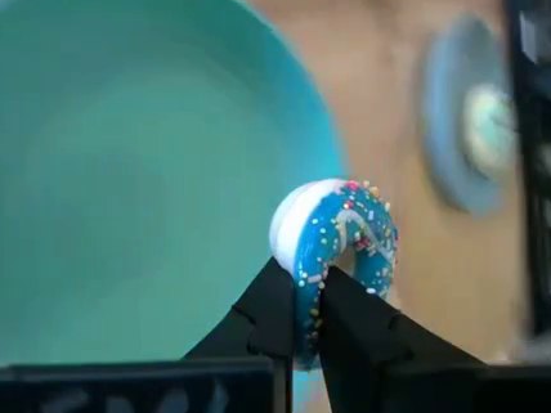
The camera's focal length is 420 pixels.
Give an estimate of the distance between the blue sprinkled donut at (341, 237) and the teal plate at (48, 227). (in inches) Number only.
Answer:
3.7
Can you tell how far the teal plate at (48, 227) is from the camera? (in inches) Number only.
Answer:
5.1
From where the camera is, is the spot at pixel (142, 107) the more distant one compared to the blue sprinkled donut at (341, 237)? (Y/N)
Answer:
Y
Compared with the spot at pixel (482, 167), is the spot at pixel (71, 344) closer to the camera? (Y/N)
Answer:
Y
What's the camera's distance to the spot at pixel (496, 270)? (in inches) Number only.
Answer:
19.6
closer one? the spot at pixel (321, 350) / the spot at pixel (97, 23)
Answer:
spot at pixel (321, 350)
